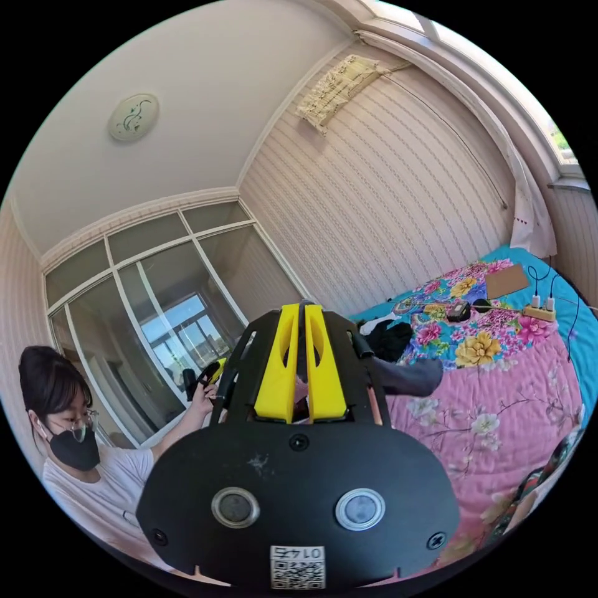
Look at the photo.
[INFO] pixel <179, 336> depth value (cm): 133.1
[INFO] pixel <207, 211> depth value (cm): 185.2
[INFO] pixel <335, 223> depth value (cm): 160.3
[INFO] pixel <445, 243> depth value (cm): 108.0
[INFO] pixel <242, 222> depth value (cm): 202.6
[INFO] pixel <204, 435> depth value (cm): 4.4
